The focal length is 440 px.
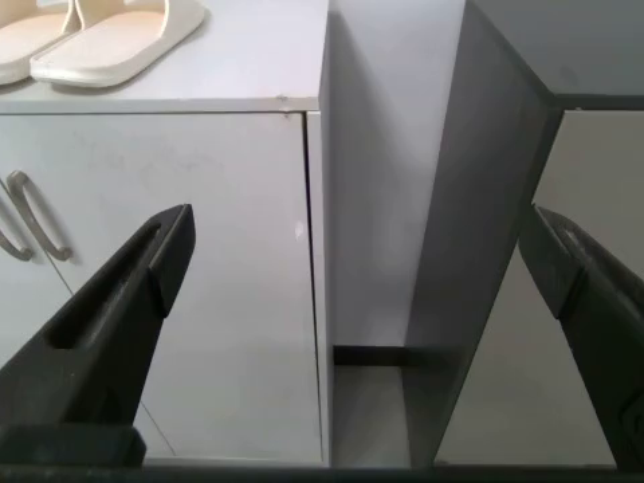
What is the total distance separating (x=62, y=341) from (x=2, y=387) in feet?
0.040

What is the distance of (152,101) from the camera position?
370 millimetres

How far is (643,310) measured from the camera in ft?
0.275

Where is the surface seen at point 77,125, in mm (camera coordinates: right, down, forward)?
(-217, -103, 391)

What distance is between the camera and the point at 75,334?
80mm

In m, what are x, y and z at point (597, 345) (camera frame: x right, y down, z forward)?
(0.057, 0.021, 0.088)

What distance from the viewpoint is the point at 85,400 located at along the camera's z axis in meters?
0.069

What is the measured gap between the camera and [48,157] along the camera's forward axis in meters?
0.416

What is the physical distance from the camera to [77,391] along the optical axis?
6.7cm

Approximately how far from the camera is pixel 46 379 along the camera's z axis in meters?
0.068

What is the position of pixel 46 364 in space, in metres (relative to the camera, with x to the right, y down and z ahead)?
(-0.044, 0.020, 0.071)

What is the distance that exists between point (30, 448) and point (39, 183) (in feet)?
1.511

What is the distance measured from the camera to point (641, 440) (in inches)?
2.95

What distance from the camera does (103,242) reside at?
0.501 metres
